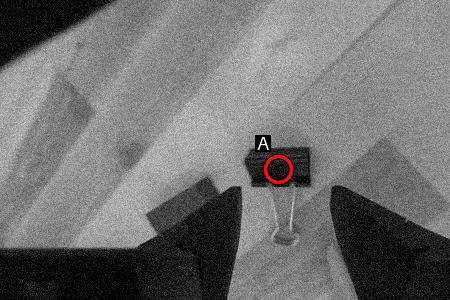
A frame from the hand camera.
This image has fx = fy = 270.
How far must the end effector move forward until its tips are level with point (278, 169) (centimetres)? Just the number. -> 3.2
